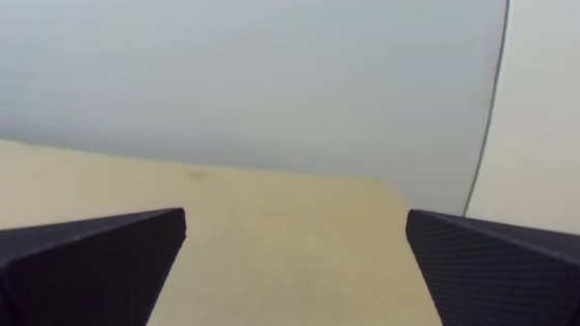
<question>Tell me the distance from the viewpoint to the surface at x=528, y=111.
(a) 30 cm
(b) 64 cm
(c) 44 cm</question>
<answer>(b) 64 cm</answer>
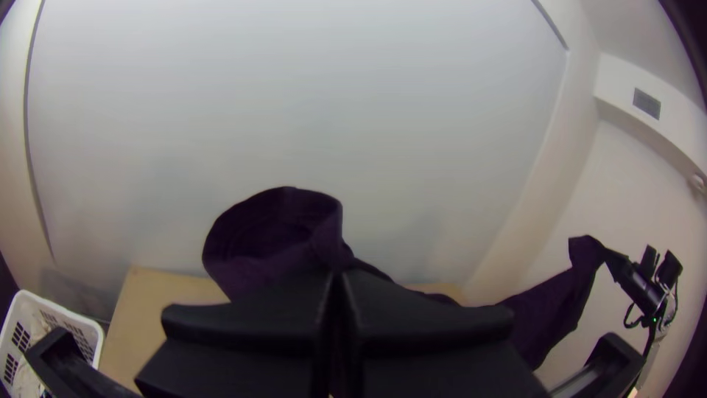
<question>Tell me the distance from the viewpoint to the surface at x=395, y=227.
(a) 118 cm
(b) 77 cm</question>
<answer>(b) 77 cm</answer>
